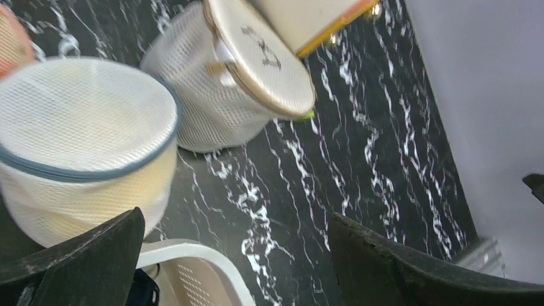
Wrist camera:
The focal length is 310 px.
> Is the separation between the laundry bag located at (80,115) and the tool tip below 30 centimetres? Answer yes or no.
Yes
